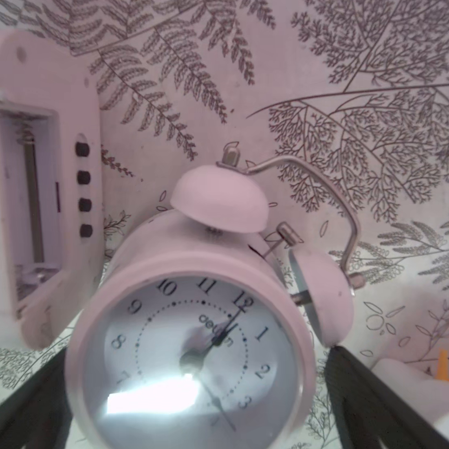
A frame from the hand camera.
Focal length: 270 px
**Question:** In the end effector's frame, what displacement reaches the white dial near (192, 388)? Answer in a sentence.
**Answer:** The gripper-frame move from the fingertips to the white dial near (192, 388) is 0.4cm to the left, 0.3cm down and 0.5cm back.

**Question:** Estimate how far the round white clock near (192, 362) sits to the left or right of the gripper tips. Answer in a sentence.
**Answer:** The side offset from the fingertips to the round white clock near (192, 362) works out to 0.4cm to the left.

